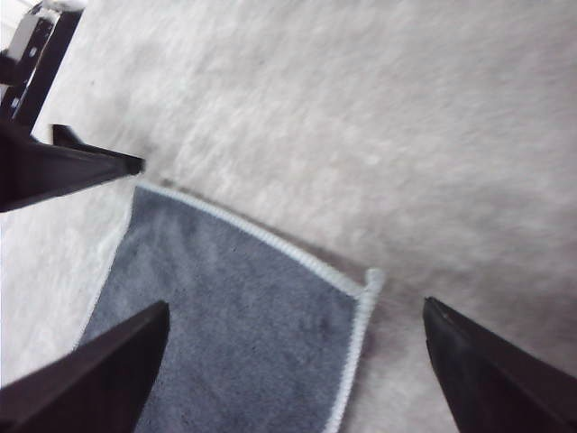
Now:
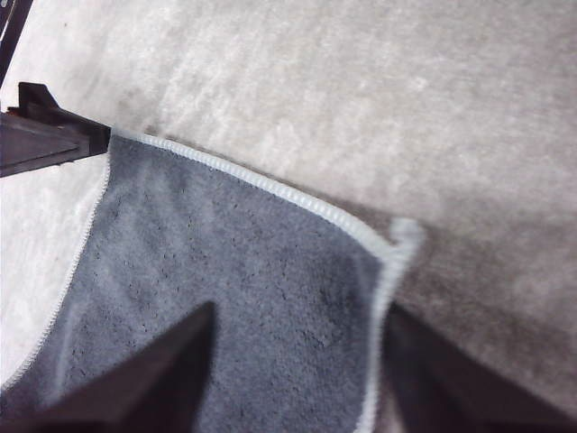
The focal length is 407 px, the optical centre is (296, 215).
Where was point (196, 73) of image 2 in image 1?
[206, 137]
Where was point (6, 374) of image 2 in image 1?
hidden
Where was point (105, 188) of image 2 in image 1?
[126, 231]
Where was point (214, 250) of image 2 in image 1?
[216, 285]
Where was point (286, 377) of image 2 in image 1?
[271, 390]
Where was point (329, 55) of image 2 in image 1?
[310, 131]
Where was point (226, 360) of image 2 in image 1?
[225, 378]
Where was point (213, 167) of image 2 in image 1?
[217, 216]
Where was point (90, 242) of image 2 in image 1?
[111, 276]
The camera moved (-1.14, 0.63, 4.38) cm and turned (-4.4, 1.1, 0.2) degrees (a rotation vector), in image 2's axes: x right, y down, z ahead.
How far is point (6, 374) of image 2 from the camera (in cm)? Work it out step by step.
Match in image 1: hidden, so can't triangulate
Depth by eye ≈ 34.4 cm
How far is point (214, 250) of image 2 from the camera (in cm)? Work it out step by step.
Match in image 1: (216, 285)
Lens distortion: small
Without the rotation = (216, 285) rotated by (4.4, -1.1, -0.2) degrees = (209, 254)
Shift in x = 209 − 214 = -5 px, too small to triangulate
Depth by eye ≈ 20.1 cm
